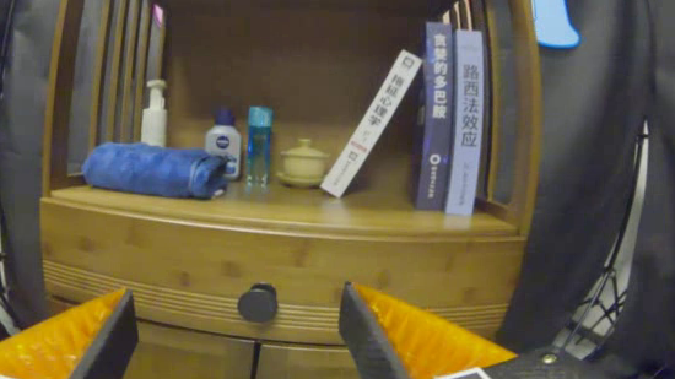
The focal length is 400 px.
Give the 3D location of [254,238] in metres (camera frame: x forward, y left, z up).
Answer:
(0.374, 0.077, -0.054)

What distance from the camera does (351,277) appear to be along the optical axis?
38.5cm

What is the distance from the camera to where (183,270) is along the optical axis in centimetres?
37.3

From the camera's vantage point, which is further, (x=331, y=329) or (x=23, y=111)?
(x=23, y=111)

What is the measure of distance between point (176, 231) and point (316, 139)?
40.0 cm

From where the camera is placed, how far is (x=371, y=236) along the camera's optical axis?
392 mm

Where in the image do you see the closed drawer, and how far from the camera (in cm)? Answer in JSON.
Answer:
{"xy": [182, 266], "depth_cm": 37.2}

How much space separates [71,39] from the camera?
1.190 feet

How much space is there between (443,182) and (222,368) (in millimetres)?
360

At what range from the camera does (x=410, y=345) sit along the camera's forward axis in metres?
0.114

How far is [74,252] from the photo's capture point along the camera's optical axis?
36.1cm

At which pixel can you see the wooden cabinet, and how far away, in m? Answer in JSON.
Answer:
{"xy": [292, 225], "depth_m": 0.391}

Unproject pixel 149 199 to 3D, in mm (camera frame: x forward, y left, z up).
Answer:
(422, 212, -17)

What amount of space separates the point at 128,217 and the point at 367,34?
559 mm

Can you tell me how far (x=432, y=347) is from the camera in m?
0.111

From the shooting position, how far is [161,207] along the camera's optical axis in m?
0.390

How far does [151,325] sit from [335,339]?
19.6 centimetres

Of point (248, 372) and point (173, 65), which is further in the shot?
point (173, 65)

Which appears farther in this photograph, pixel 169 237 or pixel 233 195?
pixel 233 195

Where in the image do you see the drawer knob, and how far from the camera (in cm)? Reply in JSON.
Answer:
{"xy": [257, 304], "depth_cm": 34.3}
